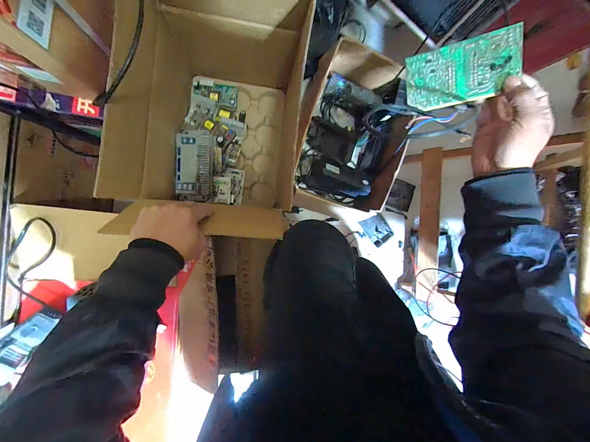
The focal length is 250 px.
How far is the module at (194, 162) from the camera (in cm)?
64.2
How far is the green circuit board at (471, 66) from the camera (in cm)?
35.7
